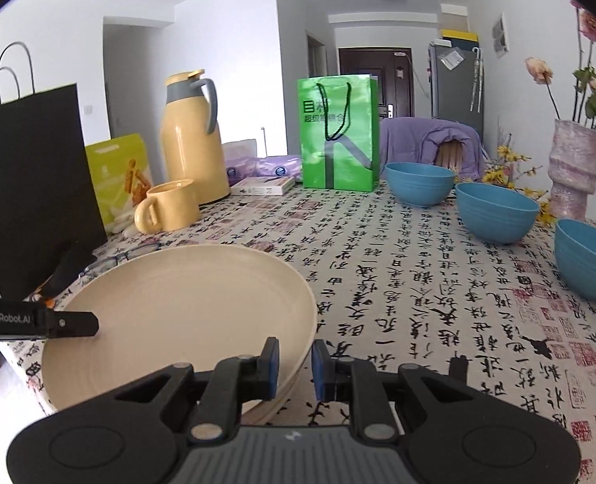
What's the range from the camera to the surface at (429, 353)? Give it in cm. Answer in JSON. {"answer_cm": 20.9}
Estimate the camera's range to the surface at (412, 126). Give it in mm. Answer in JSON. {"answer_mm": 1160}
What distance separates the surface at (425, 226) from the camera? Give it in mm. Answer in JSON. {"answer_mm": 453}
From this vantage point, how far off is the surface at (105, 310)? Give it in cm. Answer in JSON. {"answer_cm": 18.7}
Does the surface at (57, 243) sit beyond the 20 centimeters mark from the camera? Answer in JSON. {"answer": true}
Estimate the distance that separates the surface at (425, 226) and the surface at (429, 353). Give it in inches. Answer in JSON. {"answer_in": 11.4}
